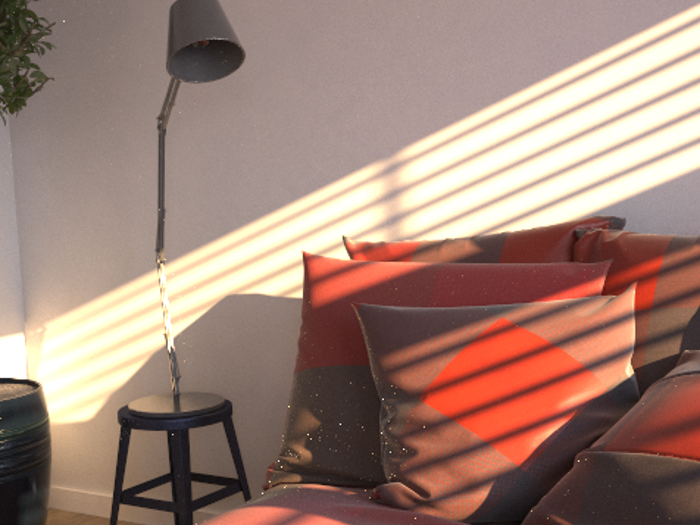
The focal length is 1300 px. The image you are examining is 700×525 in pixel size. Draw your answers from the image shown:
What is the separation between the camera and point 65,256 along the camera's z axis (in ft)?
14.2

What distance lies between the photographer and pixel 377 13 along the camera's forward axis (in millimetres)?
3581

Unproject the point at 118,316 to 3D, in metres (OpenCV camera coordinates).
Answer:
(-0.76, 0.18, 4.24)

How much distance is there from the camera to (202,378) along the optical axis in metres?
4.08

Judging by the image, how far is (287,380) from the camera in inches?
153

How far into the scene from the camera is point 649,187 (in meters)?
3.22

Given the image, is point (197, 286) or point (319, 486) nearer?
point (319, 486)

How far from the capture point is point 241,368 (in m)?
3.99

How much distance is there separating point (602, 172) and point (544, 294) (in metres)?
0.51

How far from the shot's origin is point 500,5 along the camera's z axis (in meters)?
3.38

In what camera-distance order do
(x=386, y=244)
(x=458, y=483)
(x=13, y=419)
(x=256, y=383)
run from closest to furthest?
(x=458, y=483), (x=386, y=244), (x=13, y=419), (x=256, y=383)

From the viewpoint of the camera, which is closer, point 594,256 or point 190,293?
point 594,256

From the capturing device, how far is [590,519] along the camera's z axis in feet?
7.42

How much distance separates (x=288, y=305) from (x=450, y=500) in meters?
1.46

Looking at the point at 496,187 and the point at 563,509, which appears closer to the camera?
the point at 563,509

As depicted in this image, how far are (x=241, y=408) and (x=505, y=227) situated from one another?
108 cm

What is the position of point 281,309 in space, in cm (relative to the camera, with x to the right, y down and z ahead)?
(-20, 14, 388)

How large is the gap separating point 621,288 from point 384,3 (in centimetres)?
113

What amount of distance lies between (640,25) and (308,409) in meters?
1.24

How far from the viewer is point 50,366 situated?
4.44 meters

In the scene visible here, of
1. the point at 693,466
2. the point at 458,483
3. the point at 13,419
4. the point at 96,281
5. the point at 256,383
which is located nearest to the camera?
the point at 693,466

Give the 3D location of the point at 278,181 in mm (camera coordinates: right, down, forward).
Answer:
(-210, -237, 3829)

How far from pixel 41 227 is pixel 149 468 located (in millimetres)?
893
